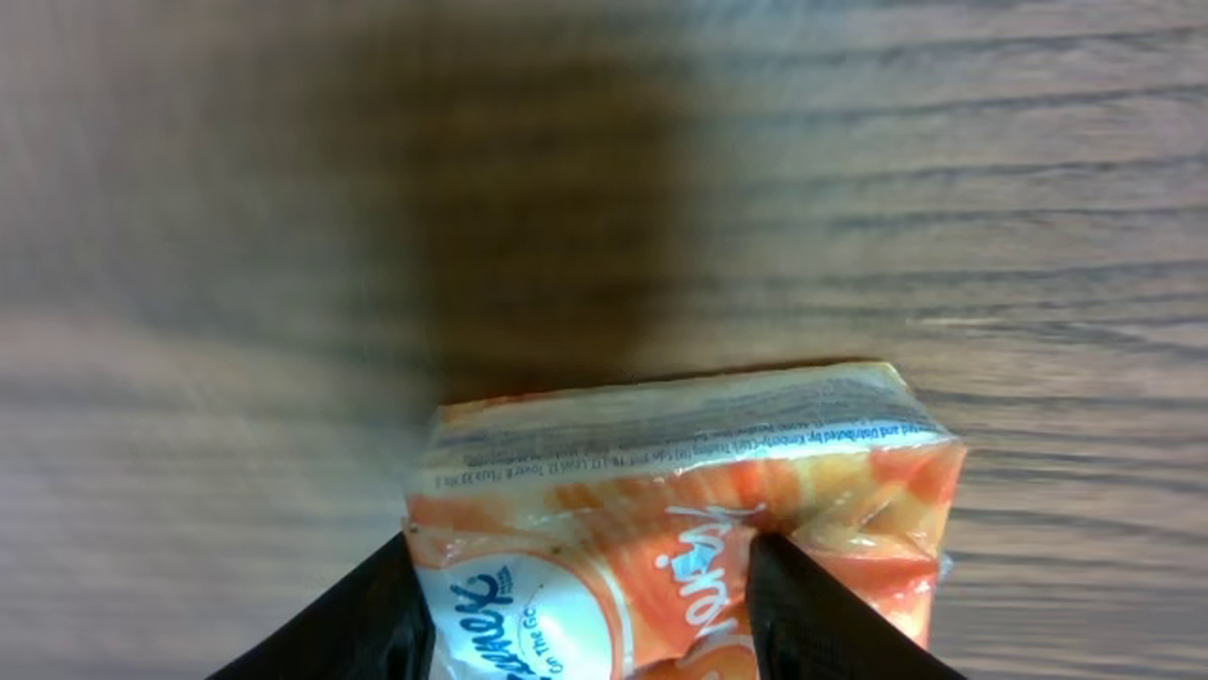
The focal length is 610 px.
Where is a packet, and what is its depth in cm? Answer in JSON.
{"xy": [597, 493], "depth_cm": 8.1}
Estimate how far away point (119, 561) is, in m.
0.111
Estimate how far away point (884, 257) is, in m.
0.093
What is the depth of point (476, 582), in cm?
8.3
